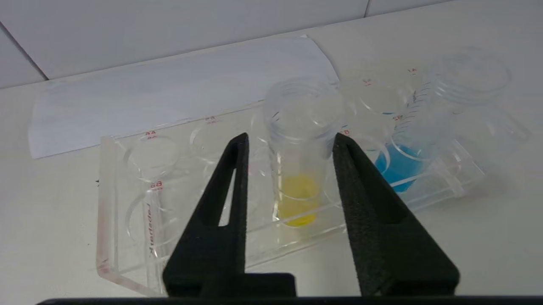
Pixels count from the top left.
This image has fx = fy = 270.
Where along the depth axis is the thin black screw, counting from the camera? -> I don't see a thin black screw.
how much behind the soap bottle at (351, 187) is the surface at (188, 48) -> No soap bottle in view, so I can't say.
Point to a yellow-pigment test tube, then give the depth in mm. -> (299, 170), 127 mm
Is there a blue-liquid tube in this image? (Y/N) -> Y
